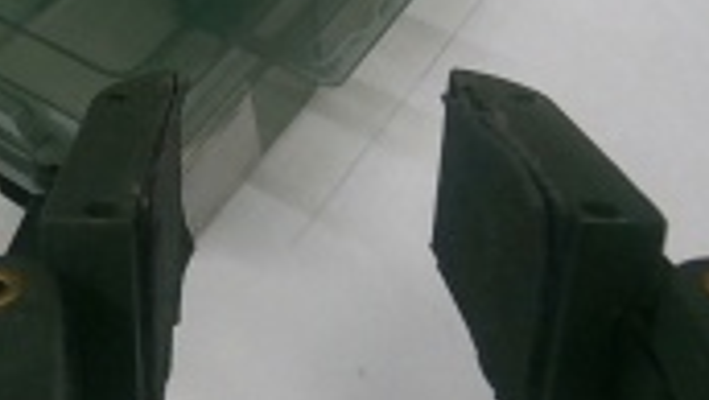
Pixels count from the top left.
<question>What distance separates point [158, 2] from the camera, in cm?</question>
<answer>22.8 centimeters</answer>
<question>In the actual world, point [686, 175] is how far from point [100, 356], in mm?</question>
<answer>179 millimeters</answer>
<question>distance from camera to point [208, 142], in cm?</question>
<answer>19.9 centimeters</answer>
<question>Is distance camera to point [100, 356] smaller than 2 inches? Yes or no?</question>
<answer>No</answer>
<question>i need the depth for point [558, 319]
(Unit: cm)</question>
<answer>8.1 centimeters</answer>
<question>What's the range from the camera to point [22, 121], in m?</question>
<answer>0.186 meters</answer>
